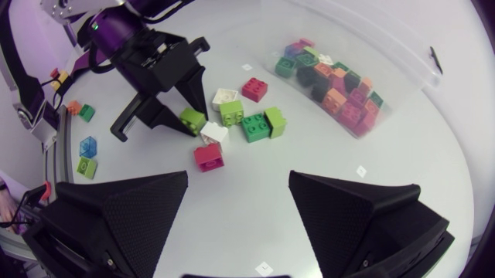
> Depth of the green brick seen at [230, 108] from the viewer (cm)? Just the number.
24.1
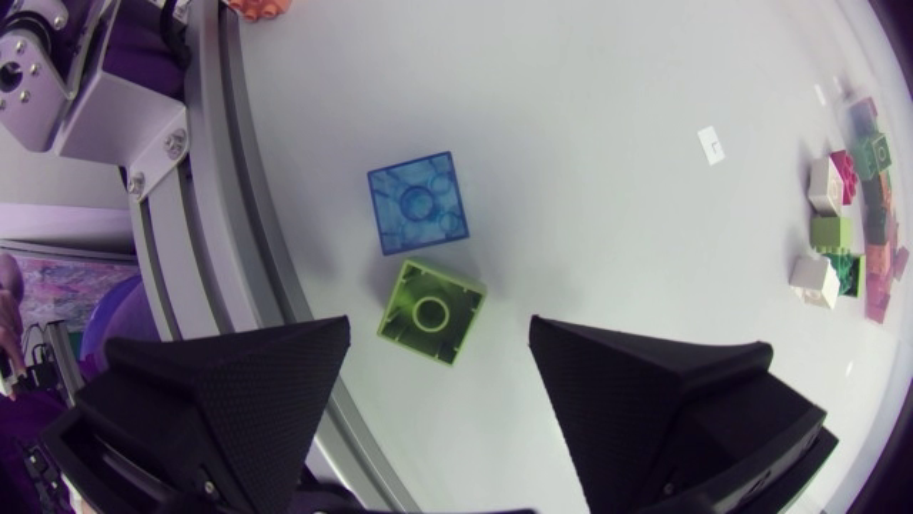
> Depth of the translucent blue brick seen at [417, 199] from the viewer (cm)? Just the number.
11.4
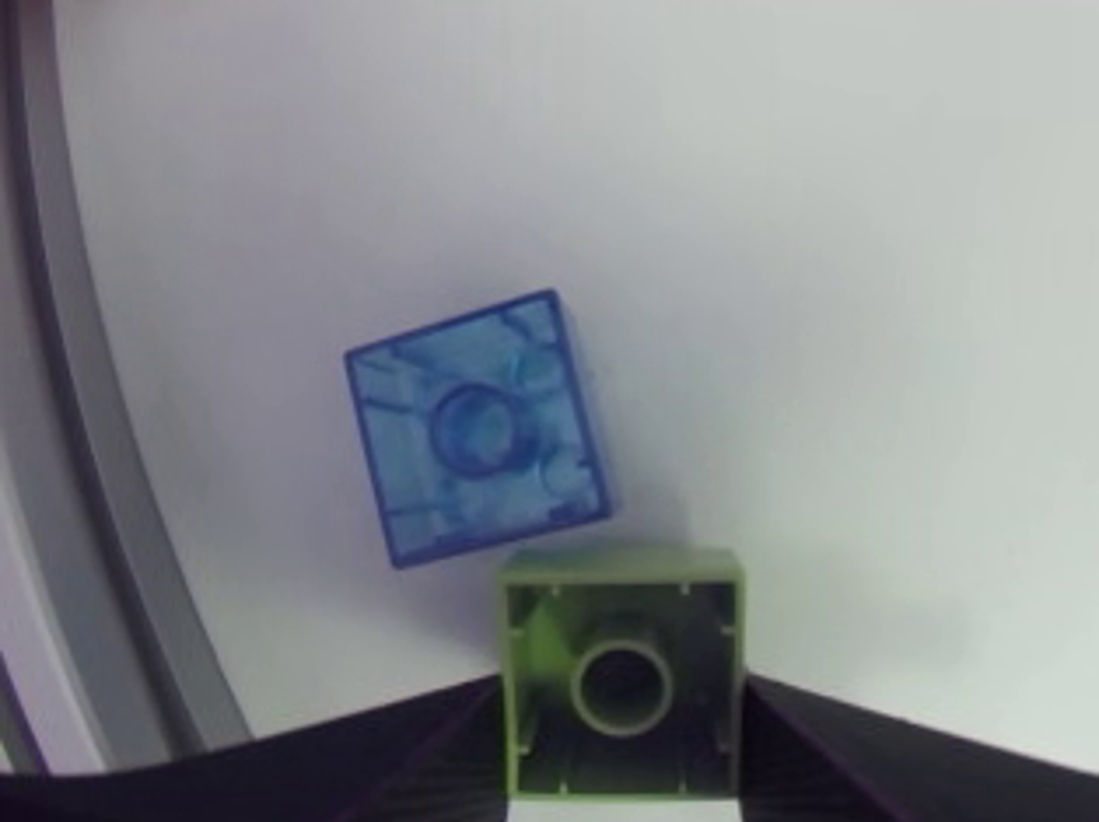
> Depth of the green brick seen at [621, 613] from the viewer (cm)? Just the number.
9.9
